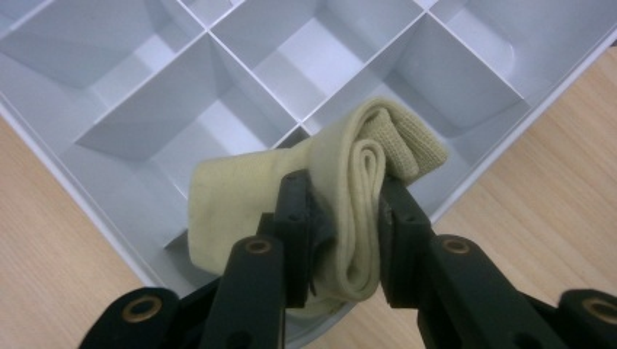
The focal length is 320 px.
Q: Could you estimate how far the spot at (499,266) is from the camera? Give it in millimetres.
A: 183 millimeters
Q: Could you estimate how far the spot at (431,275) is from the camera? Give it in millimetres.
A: 65 millimeters
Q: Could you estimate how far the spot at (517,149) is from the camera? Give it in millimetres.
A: 194 millimeters
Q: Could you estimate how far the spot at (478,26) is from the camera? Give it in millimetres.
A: 206 millimeters
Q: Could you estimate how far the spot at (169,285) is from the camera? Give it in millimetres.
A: 111 millimeters
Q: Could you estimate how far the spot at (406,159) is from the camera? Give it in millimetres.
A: 91 millimeters
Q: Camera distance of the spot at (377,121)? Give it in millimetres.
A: 90 millimeters
